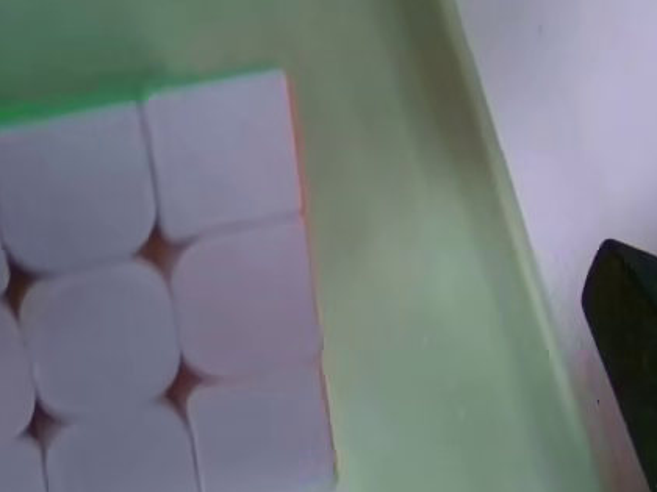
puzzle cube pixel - [83, 344]
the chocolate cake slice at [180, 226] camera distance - not visible
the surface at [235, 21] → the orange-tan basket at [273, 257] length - can't see any orange-tan basket
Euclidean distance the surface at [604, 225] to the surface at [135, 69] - 10.3 centimetres
